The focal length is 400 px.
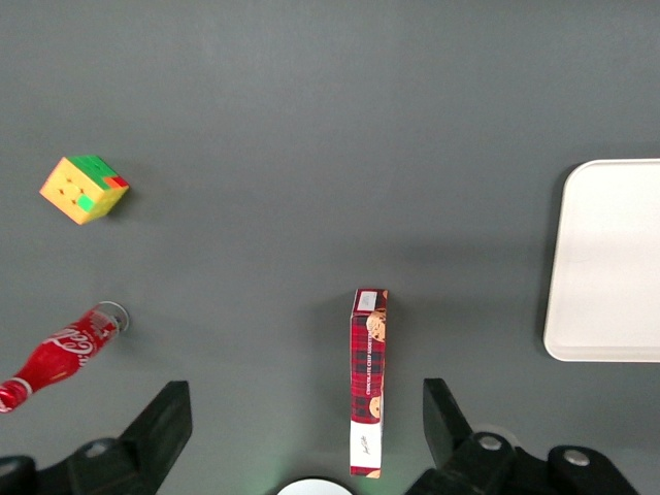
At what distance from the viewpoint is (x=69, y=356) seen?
453 mm

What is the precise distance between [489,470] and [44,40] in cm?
60.4

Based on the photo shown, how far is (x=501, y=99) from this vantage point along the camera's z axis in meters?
0.46

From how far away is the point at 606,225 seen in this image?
0.49 metres

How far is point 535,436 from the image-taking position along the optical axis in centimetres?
58.9

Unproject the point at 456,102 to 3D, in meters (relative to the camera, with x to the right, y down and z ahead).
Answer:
(0.142, -0.174, 0.460)

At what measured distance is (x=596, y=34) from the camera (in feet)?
1.42

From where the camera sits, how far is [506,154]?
1.553 ft

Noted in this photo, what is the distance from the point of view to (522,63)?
0.44m

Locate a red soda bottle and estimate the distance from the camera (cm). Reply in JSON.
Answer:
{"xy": [58, 356], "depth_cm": 44.4}

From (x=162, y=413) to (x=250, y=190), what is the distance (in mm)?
403

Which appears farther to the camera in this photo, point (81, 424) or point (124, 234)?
point (81, 424)

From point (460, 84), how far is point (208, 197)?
332 millimetres

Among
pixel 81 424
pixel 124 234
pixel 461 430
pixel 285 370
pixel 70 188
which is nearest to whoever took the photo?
pixel 461 430

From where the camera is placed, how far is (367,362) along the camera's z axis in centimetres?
46.6

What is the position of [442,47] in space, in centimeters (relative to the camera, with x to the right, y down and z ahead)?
(12.3, -22.9, 44.4)

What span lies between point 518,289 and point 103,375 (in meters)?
0.61

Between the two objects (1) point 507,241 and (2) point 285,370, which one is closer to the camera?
(1) point 507,241
